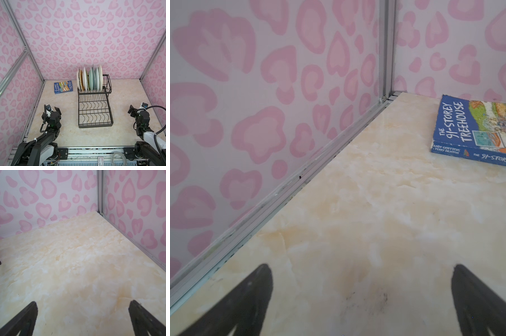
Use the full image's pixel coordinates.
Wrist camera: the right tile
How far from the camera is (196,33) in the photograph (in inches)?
8.62

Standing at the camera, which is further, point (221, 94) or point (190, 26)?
point (221, 94)

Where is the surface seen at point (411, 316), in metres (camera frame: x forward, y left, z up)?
(0.159, -0.065, -0.122)

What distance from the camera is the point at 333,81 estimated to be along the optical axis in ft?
1.287

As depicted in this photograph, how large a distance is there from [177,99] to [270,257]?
7.50 inches

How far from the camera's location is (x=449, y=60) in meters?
0.413

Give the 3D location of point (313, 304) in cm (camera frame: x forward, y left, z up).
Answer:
(18.1, 2.2, -12.1)

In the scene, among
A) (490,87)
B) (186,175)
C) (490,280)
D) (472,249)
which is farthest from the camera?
(490,87)

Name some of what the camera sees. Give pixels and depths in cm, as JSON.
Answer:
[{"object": "blue book", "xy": [505, 137], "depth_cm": 26.6}]

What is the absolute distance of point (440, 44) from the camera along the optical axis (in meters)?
0.408

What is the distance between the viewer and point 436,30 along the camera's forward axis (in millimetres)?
400

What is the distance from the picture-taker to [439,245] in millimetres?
195

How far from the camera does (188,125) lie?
0.786 feet

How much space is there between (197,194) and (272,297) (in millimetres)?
166

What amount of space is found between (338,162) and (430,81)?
0.344 m

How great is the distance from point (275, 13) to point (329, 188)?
0.783 ft

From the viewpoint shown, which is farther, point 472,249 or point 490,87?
point 490,87

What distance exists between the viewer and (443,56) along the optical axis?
416 mm
